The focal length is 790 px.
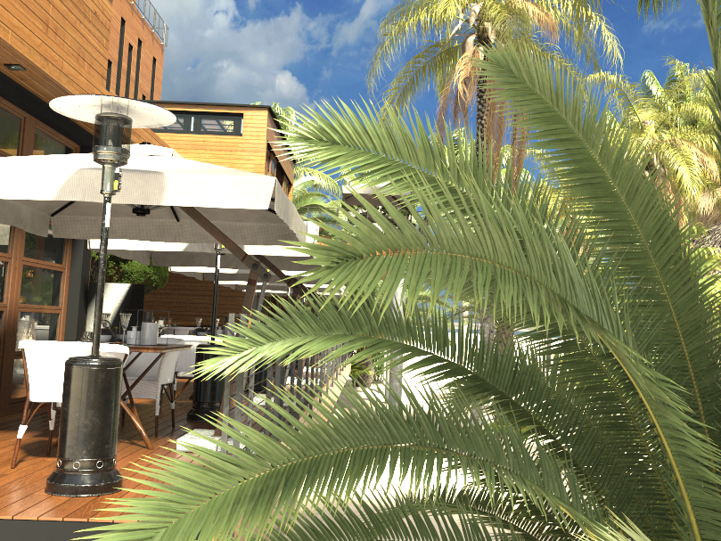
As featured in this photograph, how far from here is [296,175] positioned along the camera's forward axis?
156 feet

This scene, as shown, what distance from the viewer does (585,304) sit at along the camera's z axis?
2.68m

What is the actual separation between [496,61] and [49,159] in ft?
10.4

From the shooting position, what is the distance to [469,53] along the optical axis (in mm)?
19195

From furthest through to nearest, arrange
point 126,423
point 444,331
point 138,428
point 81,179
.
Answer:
1. point 126,423
2. point 138,428
3. point 81,179
4. point 444,331

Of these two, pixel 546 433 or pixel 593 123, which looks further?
pixel 593 123

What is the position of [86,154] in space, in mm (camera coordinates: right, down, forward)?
(-2017, -857, 5878)

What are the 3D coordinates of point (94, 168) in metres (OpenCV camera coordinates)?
(-1.70, -0.66, 5.10)

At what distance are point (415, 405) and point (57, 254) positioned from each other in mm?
6585

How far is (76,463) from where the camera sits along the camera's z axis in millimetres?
4323

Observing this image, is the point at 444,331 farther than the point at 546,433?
Yes

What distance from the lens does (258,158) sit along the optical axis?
73.6 feet

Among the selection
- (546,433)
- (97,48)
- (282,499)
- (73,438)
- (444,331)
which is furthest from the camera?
(97,48)

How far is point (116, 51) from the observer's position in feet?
111

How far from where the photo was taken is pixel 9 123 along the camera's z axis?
727 centimetres

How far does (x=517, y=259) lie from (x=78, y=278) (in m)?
7.32

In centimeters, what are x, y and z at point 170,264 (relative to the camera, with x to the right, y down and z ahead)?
(-256, -9, 1080)

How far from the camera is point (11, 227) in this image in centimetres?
742

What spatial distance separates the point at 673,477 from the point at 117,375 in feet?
9.56

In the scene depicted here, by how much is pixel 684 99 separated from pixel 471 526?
40227 millimetres

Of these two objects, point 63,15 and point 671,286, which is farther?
point 63,15

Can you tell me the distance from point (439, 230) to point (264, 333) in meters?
2.03

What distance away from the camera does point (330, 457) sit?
2.67 metres
